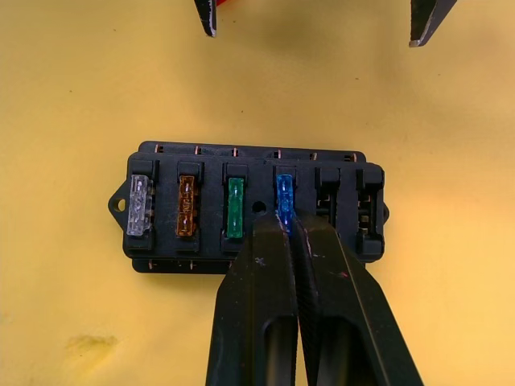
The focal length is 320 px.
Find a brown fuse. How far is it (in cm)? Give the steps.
Pixel: (187, 206)
Endpoints: (185, 236), (190, 175)
Span in the image = √((190 − 185)² + (236 − 175)²) = 61 px
Physical span ≈ 2.1 cm
Distance from the camera = focal length × physical span / span in the image = 320 × 2.1 / 61 = 11.0 cm
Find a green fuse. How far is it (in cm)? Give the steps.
Pixel: (235, 207)
Endpoints: (234, 238), (236, 178)
Span in the image = √((236 − 234)² + (238 − 178)²) = 60 px
Physical span ≈ 2.1 cm
Distance from the camera = focal length × physical span / span in the image = 320 × 2.1 / 60 = 11.2 cm
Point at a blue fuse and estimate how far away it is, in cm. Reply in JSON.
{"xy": [283, 200], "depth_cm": 10.7}
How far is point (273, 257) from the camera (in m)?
0.068
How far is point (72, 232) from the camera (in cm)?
12.7
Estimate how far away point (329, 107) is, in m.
0.142
